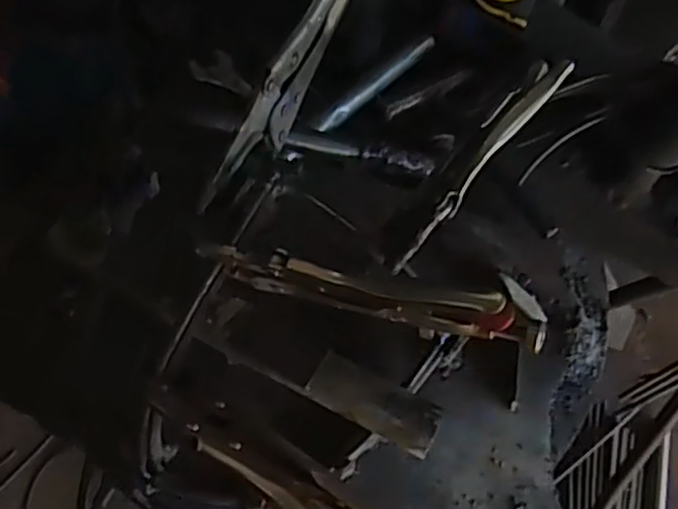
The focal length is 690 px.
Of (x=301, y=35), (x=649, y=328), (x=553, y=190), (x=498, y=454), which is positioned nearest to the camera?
(x=301, y=35)

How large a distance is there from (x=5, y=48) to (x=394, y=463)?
110.3 centimetres

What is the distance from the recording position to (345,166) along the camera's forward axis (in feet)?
1.90

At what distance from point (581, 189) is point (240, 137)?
12.45 inches

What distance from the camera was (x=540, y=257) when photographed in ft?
1.71

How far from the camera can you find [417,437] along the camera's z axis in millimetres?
416

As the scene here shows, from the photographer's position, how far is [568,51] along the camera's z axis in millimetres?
601

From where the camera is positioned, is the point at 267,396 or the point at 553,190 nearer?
the point at 267,396

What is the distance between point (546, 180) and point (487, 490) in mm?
257

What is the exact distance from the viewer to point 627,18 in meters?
0.78

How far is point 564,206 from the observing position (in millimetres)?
561

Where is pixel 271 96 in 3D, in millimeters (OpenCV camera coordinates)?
(-40, -93, 405)

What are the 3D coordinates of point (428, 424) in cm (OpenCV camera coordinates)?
(5.3, 10.2, 41.6)

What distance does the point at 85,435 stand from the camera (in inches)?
17.32

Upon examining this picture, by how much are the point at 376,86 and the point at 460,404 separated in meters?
0.27

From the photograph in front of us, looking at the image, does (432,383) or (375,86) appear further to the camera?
(375,86)

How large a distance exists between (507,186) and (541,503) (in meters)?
0.24

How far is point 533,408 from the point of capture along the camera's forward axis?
0.47 metres

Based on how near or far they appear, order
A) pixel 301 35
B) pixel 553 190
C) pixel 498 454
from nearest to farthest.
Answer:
pixel 301 35, pixel 498 454, pixel 553 190

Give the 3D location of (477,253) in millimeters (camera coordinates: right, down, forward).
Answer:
(102, -1, 517)

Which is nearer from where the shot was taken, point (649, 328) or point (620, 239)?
point (620, 239)

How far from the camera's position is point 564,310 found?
0.50 meters

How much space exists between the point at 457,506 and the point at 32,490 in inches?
40.76
